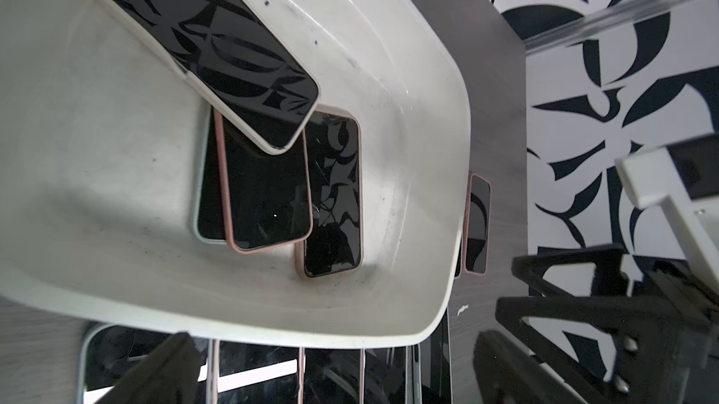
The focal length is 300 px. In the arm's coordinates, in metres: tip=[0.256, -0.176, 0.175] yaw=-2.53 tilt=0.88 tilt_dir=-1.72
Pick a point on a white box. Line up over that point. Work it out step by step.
White box: pixel (36, 78)
Where the gripper would land: (189, 281)
Error right in the image: about -0.089 m
Error up in the image: about 0.116 m
Image right, in the arm's axes = (cos(yaw), sin(yaw)) = (cos(-2.53), sin(-2.53)) = (-0.819, -0.574)
Image up, in the arm's axes = (-sin(yaw), cos(yaw)) = (0.574, -0.819)
Move = error right * image right + error up * image up = -0.089 * (-0.819, -0.574) + 0.116 * (0.574, -0.819) = (0.139, -0.044) m
Target = tip + move = (0.256, -0.176) + (0.139, -0.044) = (0.395, -0.220) m
Length of the move = sqrt(0.139^2 + (-0.044)^2) = 0.146 m
Already lined up (within 0.02 m)? 0.146 >= 0.02, so no
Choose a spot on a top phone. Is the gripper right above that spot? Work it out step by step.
Top phone: pixel (206, 41)
Where the gripper would land: (189, 281)
Error right in the image: about -0.007 m (as if seen from straight overhead; perspective puts the point's pixel right of the landing spot)
Error up in the image: about 0.154 m
Image right, in the arm's axes = (cos(yaw), sin(yaw)) = (cos(-2.53), sin(-2.53)) = (-0.819, -0.574)
Image up, in the arm's axes = (-sin(yaw), cos(yaw)) = (0.574, -0.819)
Move = error right * image right + error up * image up = -0.007 * (-0.819, -0.574) + 0.154 * (0.574, -0.819) = (0.094, -0.122) m
Target = tip + move = (0.256, -0.176) + (0.094, -0.122) = (0.350, -0.298) m
Length of the move = sqrt(0.094^2 + (-0.122)^2) = 0.154 m
Lined up (within 0.02 m)? 0.154 >= 0.02, so no
